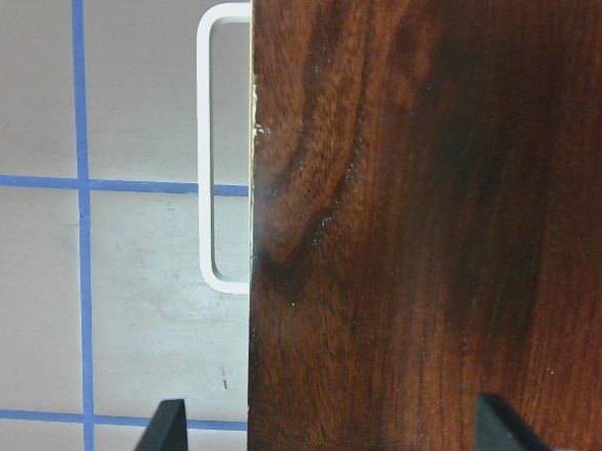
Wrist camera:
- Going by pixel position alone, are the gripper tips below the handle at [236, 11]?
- Yes
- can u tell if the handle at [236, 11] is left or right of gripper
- Left
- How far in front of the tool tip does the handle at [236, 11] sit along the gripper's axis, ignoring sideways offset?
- 12.1 cm
